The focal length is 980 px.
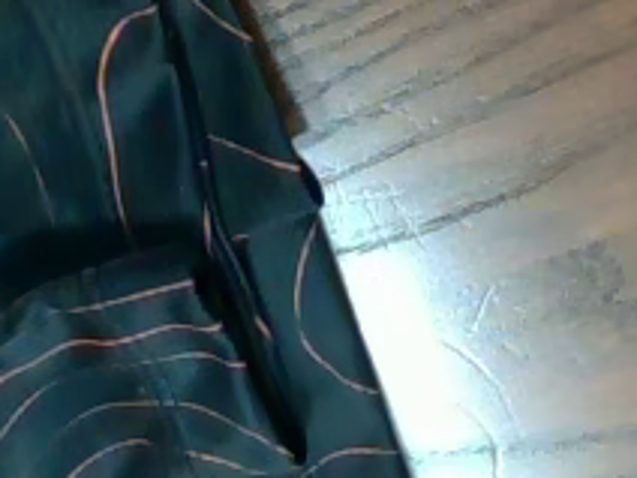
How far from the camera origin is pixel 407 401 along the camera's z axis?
0.20m

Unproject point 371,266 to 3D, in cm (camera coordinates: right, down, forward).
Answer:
(0.9, 0.5, 18.5)

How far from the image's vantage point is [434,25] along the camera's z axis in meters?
0.16

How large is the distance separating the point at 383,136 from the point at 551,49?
3.1 centimetres

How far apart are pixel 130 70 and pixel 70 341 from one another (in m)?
0.05

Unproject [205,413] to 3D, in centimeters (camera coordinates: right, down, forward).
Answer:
(-2.1, 3.2, 18.0)

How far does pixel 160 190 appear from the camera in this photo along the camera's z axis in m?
0.16

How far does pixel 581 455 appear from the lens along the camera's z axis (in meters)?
0.22

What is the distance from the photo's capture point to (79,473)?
0.626 ft

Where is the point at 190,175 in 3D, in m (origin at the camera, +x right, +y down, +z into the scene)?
(-0.021, -0.010, 0.161)

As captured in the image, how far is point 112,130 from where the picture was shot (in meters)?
0.16

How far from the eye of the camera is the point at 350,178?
0.573 feet

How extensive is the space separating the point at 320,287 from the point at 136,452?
0.159 ft

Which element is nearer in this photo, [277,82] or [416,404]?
[277,82]

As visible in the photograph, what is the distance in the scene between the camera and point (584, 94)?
17.2 centimetres

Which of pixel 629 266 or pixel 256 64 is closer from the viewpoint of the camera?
pixel 256 64

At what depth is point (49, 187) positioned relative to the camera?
0.537ft

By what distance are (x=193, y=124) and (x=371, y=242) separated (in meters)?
0.04

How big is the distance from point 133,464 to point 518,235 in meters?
0.09

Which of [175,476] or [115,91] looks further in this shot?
[175,476]
